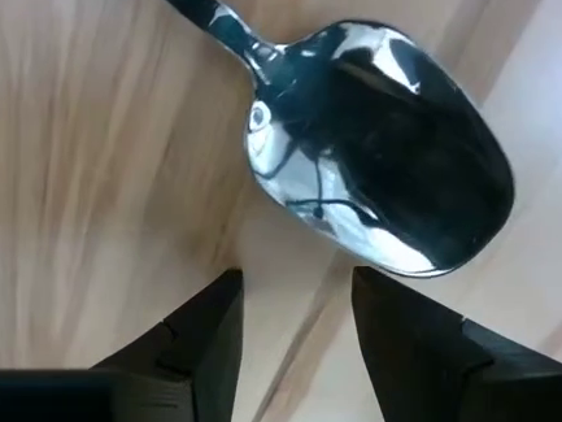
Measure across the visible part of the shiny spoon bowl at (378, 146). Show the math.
True span ~ 3.9 cm
Edge pixels: (251, 168), (393, 27)
Apparent span = sqrt((393 - 251)**2 + (168 - 27)**2) = 200 px
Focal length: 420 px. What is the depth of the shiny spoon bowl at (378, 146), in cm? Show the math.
Distance = focal length * true span / apparent span = 420 * 3.9 / 200 = 8.2 cm
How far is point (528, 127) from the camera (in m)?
0.097
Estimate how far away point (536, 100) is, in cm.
9.5
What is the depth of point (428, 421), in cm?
6.8
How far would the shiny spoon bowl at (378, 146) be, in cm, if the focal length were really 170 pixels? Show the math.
Distance = focal length * true span / apparent span = 170 * 3.9 / 200 = 3.3 cm
